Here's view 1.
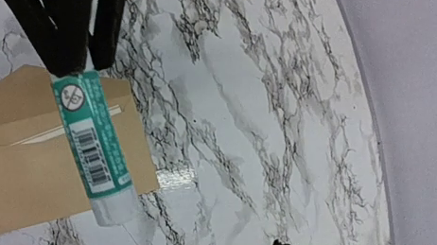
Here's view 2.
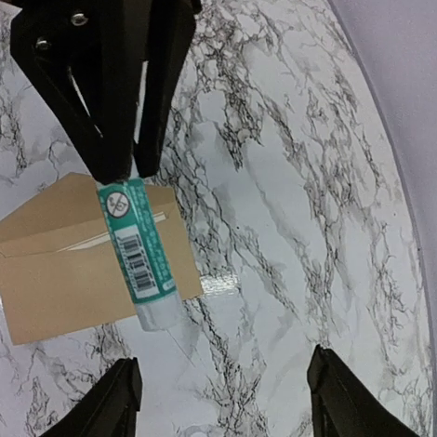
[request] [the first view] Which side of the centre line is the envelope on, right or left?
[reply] Left.
